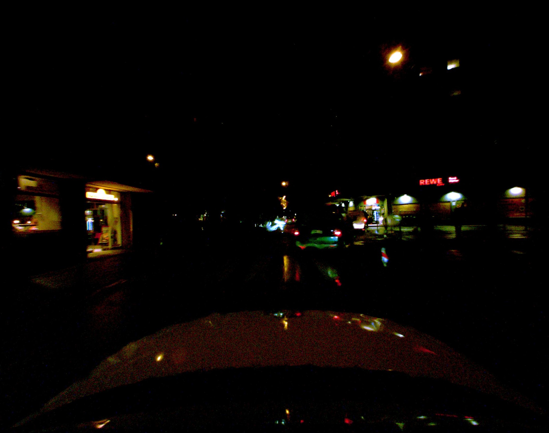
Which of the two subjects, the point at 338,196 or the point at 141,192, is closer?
the point at 141,192

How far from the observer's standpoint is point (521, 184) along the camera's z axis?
2041 centimetres

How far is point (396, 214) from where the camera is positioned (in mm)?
26321

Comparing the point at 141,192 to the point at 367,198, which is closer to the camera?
the point at 141,192

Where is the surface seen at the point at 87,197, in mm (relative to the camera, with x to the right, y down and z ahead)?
(-7634, -779, 10250)

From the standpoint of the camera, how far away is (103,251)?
5.86 meters

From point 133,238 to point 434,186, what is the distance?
88.1ft

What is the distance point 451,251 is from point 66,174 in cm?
1304

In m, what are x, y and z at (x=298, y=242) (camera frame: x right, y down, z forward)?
(0.96, 0.99, 9.55)

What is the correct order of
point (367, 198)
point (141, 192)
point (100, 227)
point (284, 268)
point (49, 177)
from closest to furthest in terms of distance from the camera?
point (284, 268) < point (49, 177) < point (100, 227) < point (141, 192) < point (367, 198)

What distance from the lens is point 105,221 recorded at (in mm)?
11828

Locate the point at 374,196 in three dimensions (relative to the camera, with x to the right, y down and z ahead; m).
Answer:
(11.64, -2.34, 28.32)

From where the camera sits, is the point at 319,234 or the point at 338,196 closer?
the point at 319,234

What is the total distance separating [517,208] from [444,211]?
5.60m

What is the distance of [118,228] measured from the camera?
1260 centimetres

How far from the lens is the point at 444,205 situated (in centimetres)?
2436

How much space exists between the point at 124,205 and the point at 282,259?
9.14 m

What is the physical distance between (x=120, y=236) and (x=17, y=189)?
555 cm

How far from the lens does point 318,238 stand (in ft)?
30.4

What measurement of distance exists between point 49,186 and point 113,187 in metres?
2.93

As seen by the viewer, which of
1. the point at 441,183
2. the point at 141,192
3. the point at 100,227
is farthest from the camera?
the point at 441,183

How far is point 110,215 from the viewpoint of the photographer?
12.1 m

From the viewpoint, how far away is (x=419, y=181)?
25.4 m
